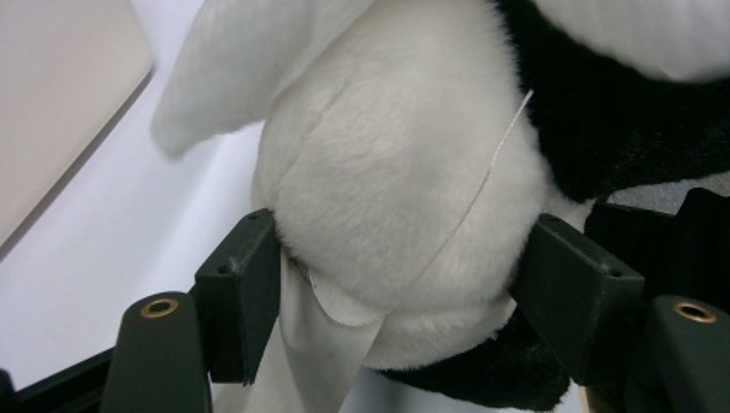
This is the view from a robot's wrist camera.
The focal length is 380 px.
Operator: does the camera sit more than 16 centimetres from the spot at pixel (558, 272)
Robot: no
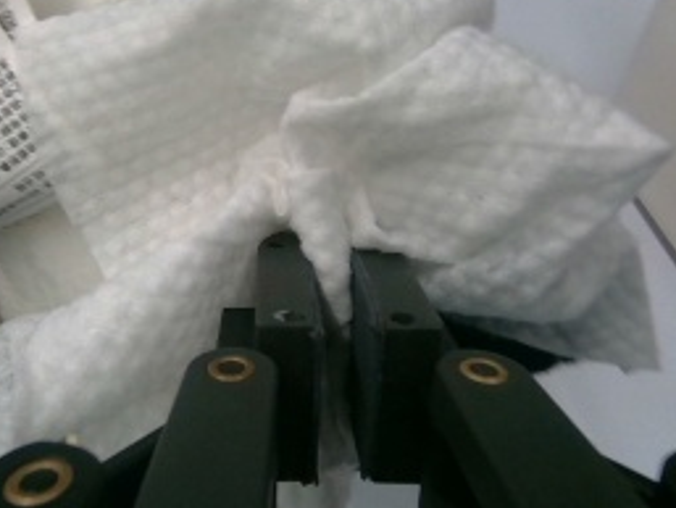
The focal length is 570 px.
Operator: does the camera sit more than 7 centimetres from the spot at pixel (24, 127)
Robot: yes
